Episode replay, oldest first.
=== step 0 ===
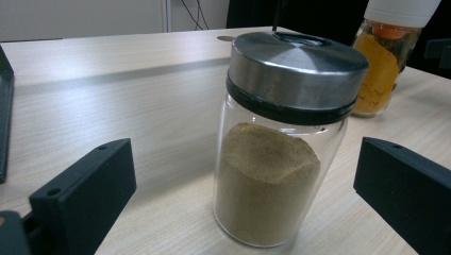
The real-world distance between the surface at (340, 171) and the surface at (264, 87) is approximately 20.4 cm.
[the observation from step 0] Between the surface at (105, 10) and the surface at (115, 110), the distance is 143.1 cm.
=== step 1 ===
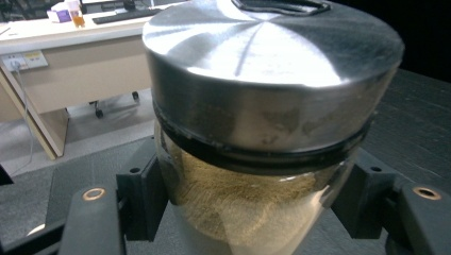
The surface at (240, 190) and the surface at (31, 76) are 147.2 cm apart.
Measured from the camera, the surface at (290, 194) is 6.2 cm away.
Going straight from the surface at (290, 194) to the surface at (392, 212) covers 3.5 cm.
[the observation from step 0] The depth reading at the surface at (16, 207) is 19.0 cm.
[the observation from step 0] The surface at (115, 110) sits 31.9 cm from the camera.
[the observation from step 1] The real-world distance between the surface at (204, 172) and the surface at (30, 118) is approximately 156.1 cm.
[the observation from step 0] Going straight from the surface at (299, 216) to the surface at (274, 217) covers 2.3 cm.
